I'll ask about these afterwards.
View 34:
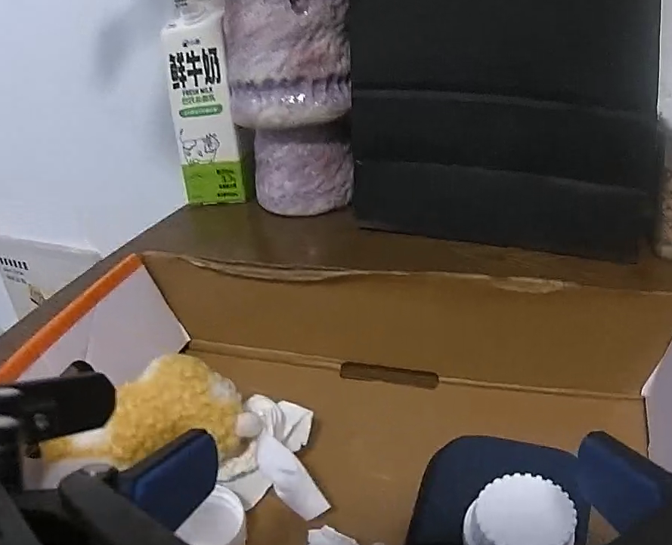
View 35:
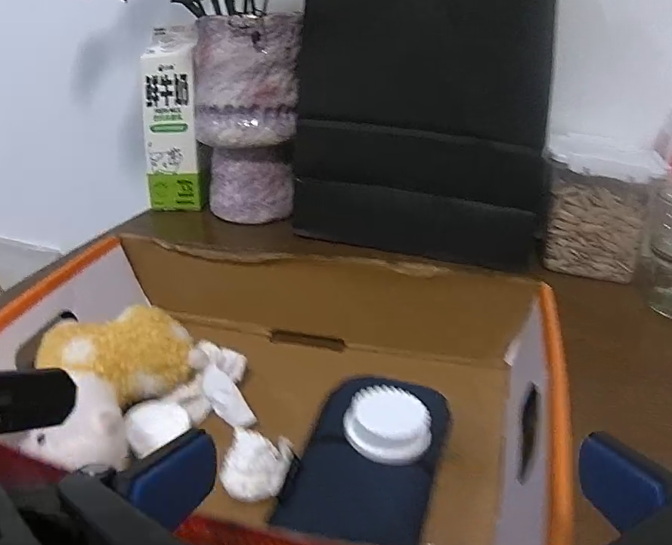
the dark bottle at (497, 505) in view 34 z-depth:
0.18 m.
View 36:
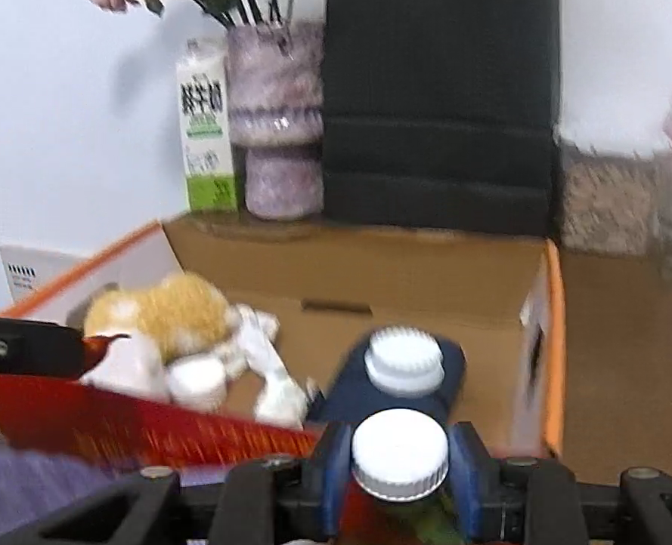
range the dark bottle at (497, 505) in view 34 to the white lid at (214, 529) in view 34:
0.12 m.
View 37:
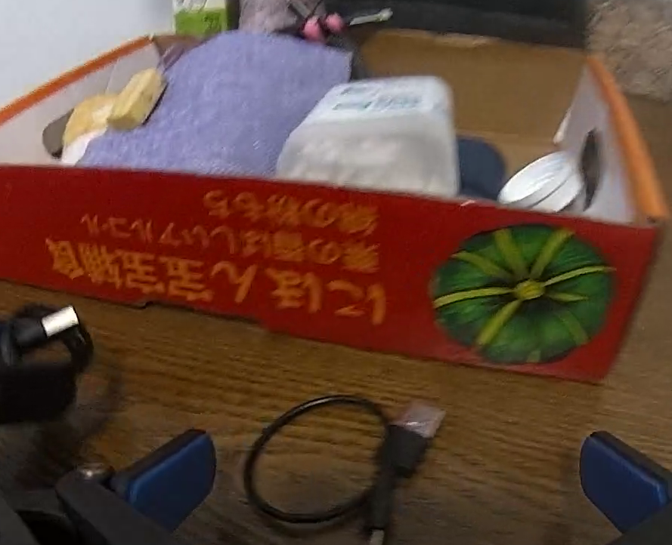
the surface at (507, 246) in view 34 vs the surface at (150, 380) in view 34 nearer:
The surface at (150, 380) in view 34.
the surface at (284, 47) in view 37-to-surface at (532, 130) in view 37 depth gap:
0.08 m.
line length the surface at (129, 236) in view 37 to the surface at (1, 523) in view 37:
0.15 m.
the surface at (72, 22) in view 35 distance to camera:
0.78 m.
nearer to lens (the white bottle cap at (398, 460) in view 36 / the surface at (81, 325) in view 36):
The white bottle cap at (398, 460) in view 36.
